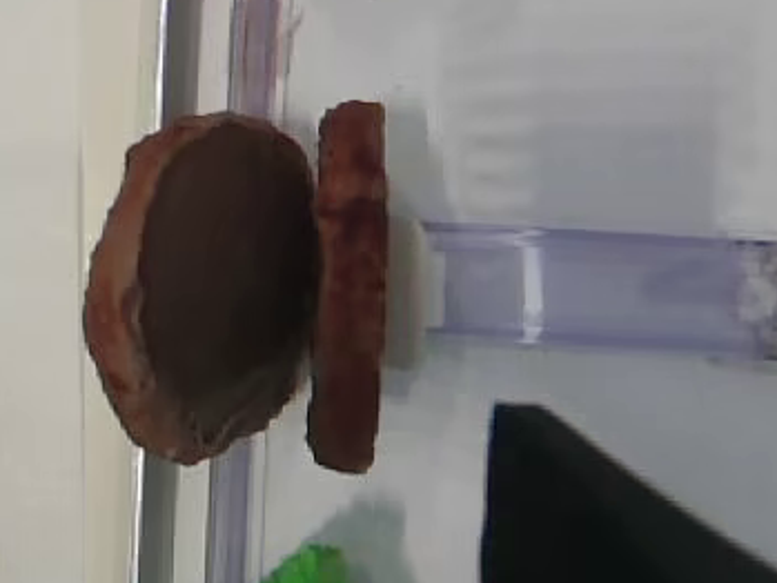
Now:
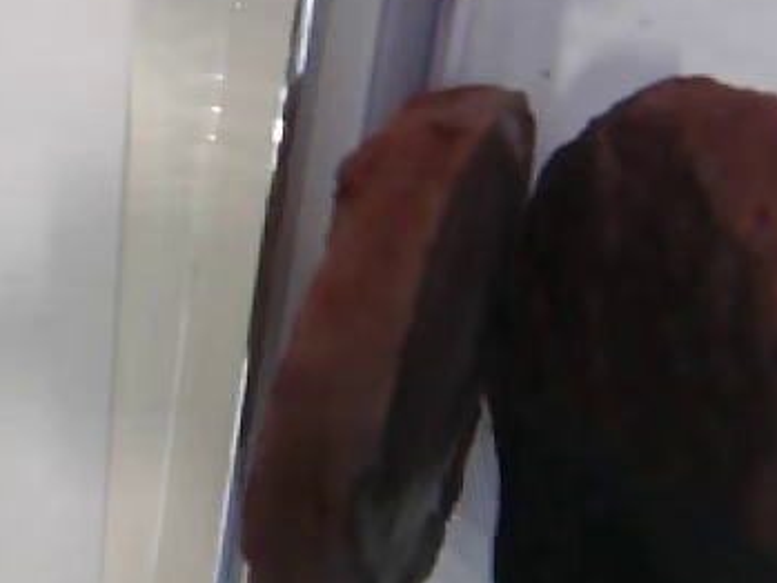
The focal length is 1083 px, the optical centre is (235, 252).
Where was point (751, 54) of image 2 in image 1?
[473, 100]
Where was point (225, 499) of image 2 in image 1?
hidden
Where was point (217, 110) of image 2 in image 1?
hidden
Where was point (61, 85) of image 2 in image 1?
[41, 152]
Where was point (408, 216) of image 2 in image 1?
[152, 167]
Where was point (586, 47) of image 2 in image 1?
hidden
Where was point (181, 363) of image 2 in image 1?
hidden
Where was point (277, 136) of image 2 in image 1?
hidden
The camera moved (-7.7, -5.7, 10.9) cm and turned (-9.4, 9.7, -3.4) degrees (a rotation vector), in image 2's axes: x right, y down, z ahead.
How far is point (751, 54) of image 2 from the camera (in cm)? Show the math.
In image 1: (473, 100)
Lens distortion: small
Without the rotation = (473, 100) rotated by (9.4, -9.7, 3.4) degrees = (305, -72)
Disparity in x = 305 - 751 = -446 px
Pixels from centre = 305 - 235 = 70 px
Depth = (focal length * move right - pixels from centre * move ahead) / disparity = (1083 * (-7.7) - 70 * 10.9) / (-446) = (-8339.1 - 763) / (-446) = -9102.1 / (-446) = 20.4 cm
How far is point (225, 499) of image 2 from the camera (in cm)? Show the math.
In image 1: hidden, so can't triangulate
Depth ~ 21.1 cm
